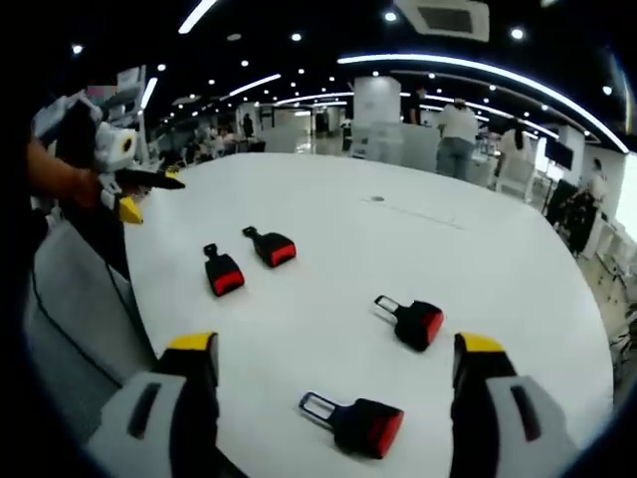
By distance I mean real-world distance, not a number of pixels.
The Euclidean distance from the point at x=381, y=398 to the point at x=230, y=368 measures 15.8 cm.
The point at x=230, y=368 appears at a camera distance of 17.9 cm.
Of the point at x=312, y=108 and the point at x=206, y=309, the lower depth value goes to the point at x=206, y=309.
